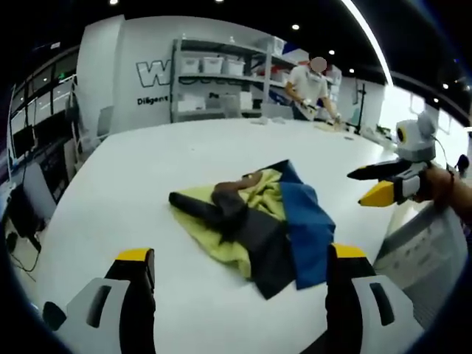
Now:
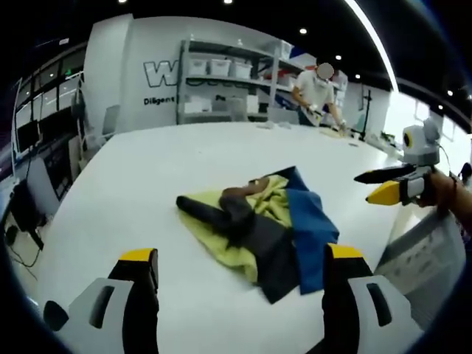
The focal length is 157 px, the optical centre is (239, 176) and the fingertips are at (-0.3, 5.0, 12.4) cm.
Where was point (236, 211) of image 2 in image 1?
[228, 206]
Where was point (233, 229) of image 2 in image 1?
[225, 224]
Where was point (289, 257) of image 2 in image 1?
[283, 250]
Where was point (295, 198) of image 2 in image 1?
[288, 191]
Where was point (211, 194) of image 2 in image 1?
[203, 189]
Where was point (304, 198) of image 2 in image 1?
[298, 191]
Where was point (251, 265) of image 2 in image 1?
[244, 259]
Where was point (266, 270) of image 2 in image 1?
[260, 264]
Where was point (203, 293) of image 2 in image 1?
[197, 290]
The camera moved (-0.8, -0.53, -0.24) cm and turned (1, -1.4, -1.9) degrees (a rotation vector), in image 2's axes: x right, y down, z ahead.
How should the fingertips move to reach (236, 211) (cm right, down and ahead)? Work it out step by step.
Match in image 1: (228, 206)
Lens distortion: small
With the camera's turn undone = (228, 206) rotated by (-1, 1.4, 1.9) degrees = (231, 208)
Shift in x = 231 - 236 = -5 px, too small to triangulate
Depth by eye ~ 24.0 cm
Right of the camera = (x - centre x) * depth / focal length = (236 - 239) * 24.0 / 157 = -0.5 cm
Down from the camera = (y - centre y) * depth / focal length = (211 - 176) * 24.0 / 157 = 5.4 cm
Offset = (right, down, depth) - fingertips = (-0.5, 5.4, 24.0) - (-0.3, 5.0, 12.4) = (-0.2, 0.4, 11.6) cm
If I closed now, would that point be between the fingertips? no
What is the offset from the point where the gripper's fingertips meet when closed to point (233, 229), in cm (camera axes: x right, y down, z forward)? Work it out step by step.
Match in image 1: (225, 224)
Lens distortion: small
With the camera's turn undone = (225, 224) rotated by (-1, 1.4, 1.9) degrees = (227, 226)
Shift in x = 227 - 233 = -6 px, too small to triangulate
Depth by eye ~ 22.6 cm
Right of the camera ~ -0.9 cm
Down from the camera ~ 8.0 cm
Offset = (right, down, depth) - fingertips = (-0.9, 8.0, 22.6) - (-0.3, 5.0, 12.4) = (-0.6, 3.0, 10.2) cm
If I closed now, would that point be between the fingertips? no
